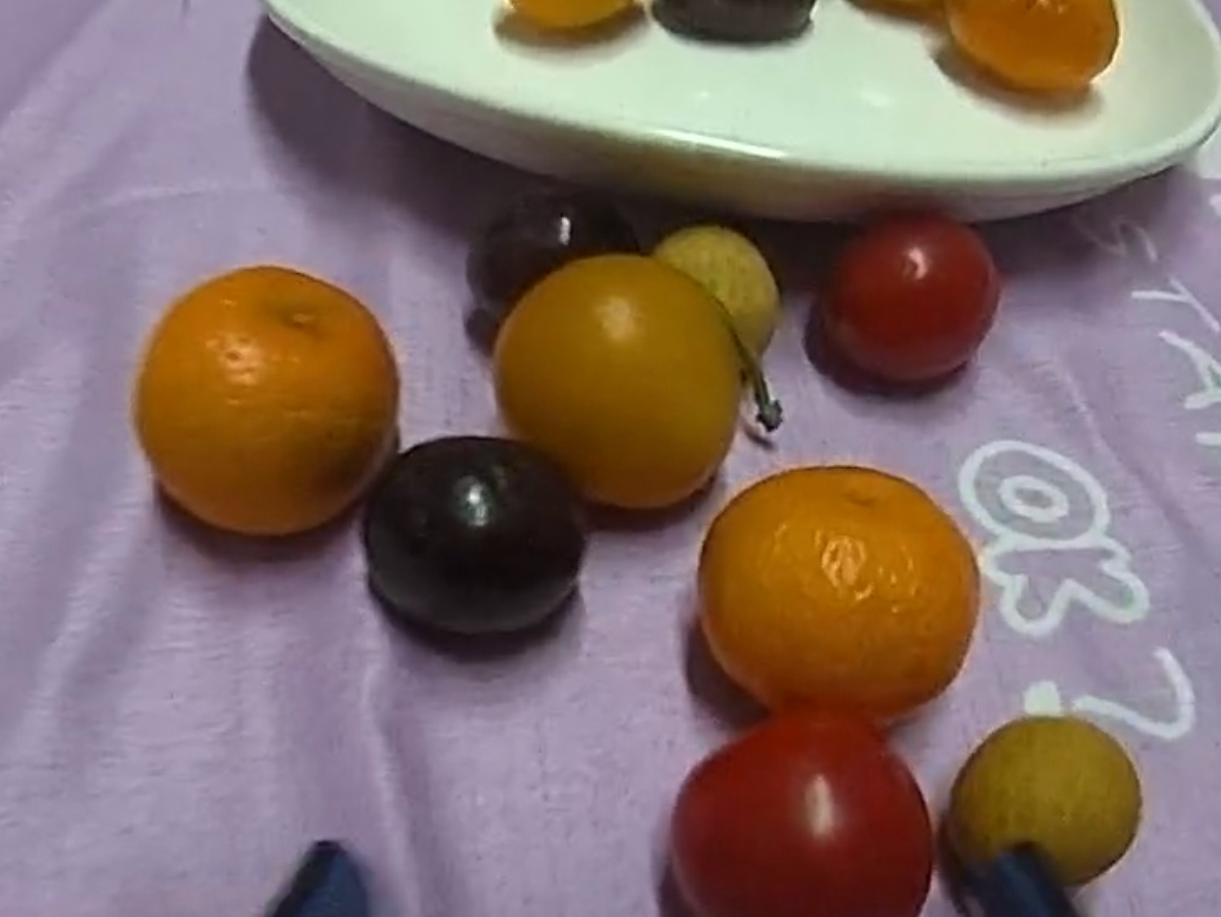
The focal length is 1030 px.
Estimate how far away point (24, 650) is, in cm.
13.4
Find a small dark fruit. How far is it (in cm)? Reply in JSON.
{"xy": [470, 522], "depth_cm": 12.8}
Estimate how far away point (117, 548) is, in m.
0.145
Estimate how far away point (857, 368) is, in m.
0.180
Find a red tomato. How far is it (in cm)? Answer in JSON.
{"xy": [805, 824], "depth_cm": 10.8}
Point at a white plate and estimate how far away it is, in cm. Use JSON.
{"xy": [833, 121], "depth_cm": 21.2}
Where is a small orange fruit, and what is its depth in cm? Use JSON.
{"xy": [266, 394], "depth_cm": 13.0}
